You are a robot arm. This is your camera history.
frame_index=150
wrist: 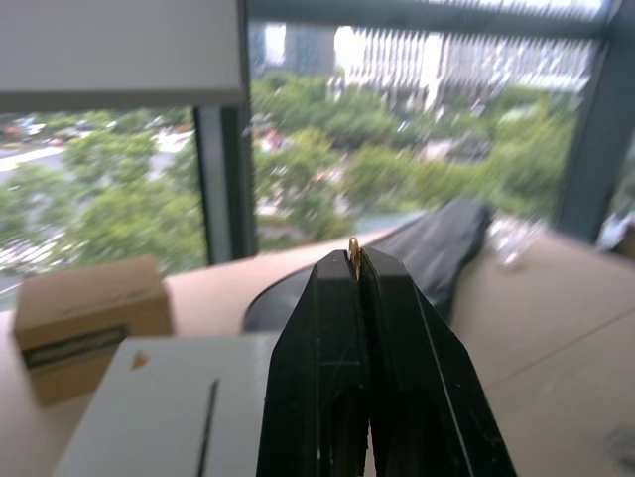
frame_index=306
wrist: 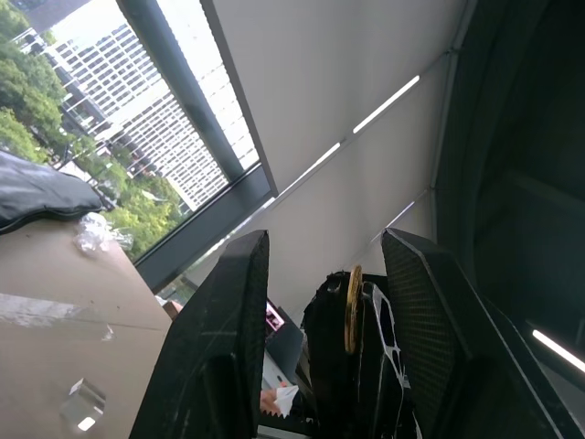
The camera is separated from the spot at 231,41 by 94.2 cm.
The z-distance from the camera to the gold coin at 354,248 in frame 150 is 10.5 cm.
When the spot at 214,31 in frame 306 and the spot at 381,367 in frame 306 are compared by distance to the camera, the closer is the spot at 381,367 in frame 306.
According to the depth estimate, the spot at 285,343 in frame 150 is 6.9 cm from the camera.
